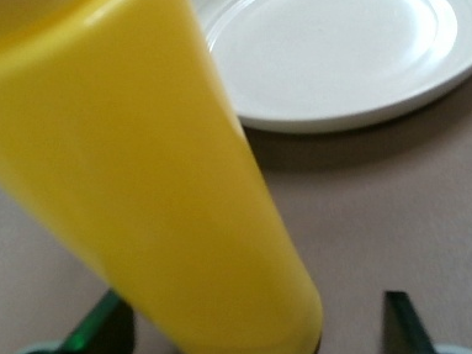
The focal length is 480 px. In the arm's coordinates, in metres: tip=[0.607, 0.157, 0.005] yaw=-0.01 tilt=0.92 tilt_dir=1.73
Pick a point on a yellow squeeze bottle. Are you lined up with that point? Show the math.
Yellow squeeze bottle: at (53, 54)
Going straight down, the gripper lands at: (262, 305)
Offset right in the picture ≈ 0.008 m, after correcting for the viewing angle (in raw pixels, the point is left of the landing spot)
Offset up in the picture ≈ -0.025 m, after correcting for the viewing angle (in raw pixels, the point is above the landing spot)
Picture right, in the arm's axes = (cos(yaw), sin(yaw)) = (cos(-0.01), sin(-0.01)) = (1.000, -0.010)
Picture up, in the arm's axes = (-sin(yaw), cos(yaw)) = (0.010, 1.000)
Move = offset right · picture right + offset up · picture up = 0.008 · (1.000, -0.010) + (-0.025) · (0.010, 1.000) = (0.008, -0.025) m
New position = tip + move = (0.607, 0.157) + (0.008, -0.025) = (0.615, 0.132) m
Length of the move = √(0.008² + (-0.025)²) = 0.026 m
Lined up (within 0.02 m)? 0.026 ≥ 0.02, so no
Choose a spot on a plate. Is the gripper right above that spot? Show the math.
Plate: at (341, 25)
Going straight down, the gripper lands at: (262, 305)
Offset right in the picture ≈ 0.040 m
Offset up in the picture ≈ 0.169 m
Picture right, in the arm's axes = (cos(yaw), sin(yaw)) = (cos(-0.01), sin(-0.01)) = (1.000, -0.010)
Picture up, in the arm's axes = (-sin(yaw), cos(yaw)) = (0.010, 1.000)
Move = offset right · picture right + offset up · picture up = 0.040 · (1.000, -0.010) + 0.169 · (0.010, 1.000) = (0.042, 0.169) m
New position = tip + move = (0.607, 0.157) + (0.042, 0.169) = (0.649, 0.326) m
Length of the move = √(0.042² + 0.169²) = 0.174 m
Lined up (within 0.02 m)? 0.174 ≥ 0.02, so no
